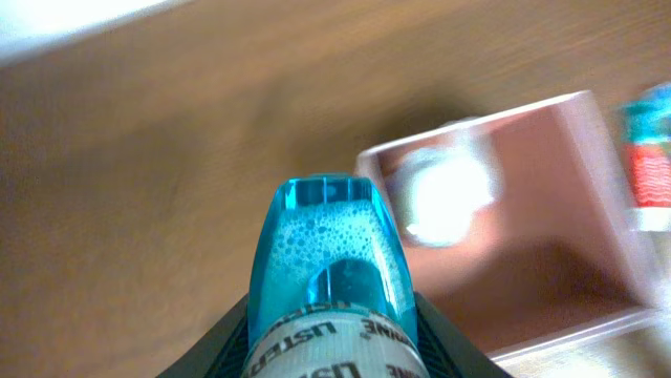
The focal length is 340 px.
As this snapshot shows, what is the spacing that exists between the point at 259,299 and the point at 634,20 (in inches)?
21.61

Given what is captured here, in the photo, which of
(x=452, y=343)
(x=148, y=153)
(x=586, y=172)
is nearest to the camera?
(x=452, y=343)

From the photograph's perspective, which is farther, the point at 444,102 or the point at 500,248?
the point at 444,102

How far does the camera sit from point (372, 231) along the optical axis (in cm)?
8.0

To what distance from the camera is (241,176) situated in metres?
0.385

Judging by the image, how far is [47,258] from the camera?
14.77 inches

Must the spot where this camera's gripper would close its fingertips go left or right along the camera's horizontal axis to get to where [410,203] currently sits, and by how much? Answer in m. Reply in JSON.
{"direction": "right", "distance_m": 0.058}

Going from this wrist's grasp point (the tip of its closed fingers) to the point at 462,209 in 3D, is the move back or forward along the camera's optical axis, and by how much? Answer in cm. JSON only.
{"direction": "forward", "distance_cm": 15.9}

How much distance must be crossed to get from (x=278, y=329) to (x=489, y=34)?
44.7 cm

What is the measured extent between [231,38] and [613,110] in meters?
0.459

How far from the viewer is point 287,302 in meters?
0.073

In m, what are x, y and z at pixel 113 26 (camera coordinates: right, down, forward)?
(-0.278, -0.203, 0.419)

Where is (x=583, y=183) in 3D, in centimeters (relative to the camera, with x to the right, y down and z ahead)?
(22.7, -0.6, 31.0)

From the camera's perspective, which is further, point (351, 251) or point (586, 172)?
point (586, 172)

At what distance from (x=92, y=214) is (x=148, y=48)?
0.683 feet

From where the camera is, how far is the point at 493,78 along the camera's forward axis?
398mm

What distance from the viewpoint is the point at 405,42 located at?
1.335 feet

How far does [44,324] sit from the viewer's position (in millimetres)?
364

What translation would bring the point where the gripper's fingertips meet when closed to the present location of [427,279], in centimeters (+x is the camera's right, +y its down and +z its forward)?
(9.8, 6.3, 27.1)

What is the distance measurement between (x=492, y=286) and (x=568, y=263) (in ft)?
0.284

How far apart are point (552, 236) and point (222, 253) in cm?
35.9

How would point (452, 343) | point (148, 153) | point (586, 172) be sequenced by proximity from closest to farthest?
point (452, 343) < point (586, 172) < point (148, 153)

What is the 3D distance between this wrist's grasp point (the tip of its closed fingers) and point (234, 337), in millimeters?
32

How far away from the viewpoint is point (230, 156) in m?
0.389

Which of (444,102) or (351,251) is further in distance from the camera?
(444,102)

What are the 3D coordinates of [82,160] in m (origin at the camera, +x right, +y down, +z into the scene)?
(-0.297, -0.034, 0.392)

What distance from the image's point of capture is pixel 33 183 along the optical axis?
1.277 ft
